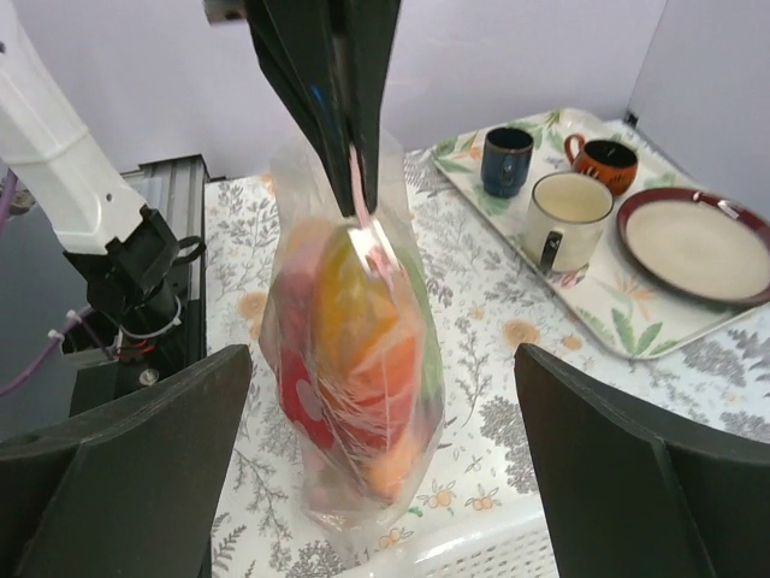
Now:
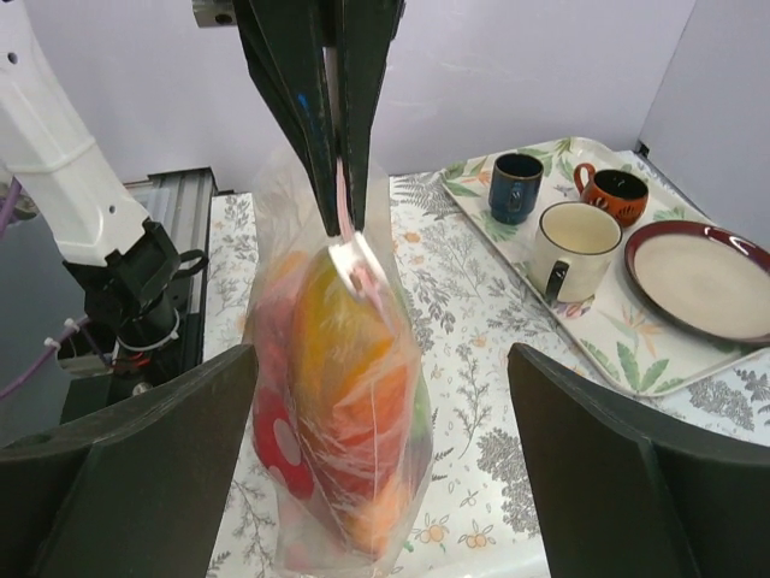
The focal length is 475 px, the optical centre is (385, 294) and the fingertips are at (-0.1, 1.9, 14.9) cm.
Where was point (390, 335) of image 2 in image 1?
[397, 311]
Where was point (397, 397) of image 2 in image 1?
[406, 365]
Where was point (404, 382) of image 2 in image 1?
[412, 351]
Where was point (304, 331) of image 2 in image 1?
[322, 302]
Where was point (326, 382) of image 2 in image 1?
[342, 350]
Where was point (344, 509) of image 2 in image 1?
[361, 460]
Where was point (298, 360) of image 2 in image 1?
[318, 328]
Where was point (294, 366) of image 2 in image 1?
[313, 334]
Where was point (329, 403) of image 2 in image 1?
[345, 370]
